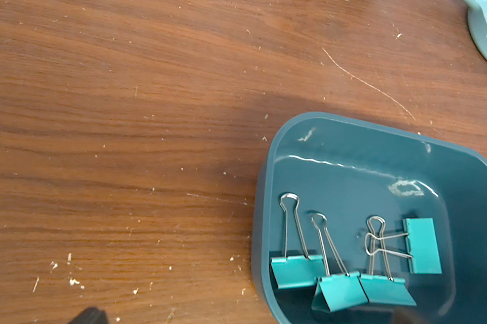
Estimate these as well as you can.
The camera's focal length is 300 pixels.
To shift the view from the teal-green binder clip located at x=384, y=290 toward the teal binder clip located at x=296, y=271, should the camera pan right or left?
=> left
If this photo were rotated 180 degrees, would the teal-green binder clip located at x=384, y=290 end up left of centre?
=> yes
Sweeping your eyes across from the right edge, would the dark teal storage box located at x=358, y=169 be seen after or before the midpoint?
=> before
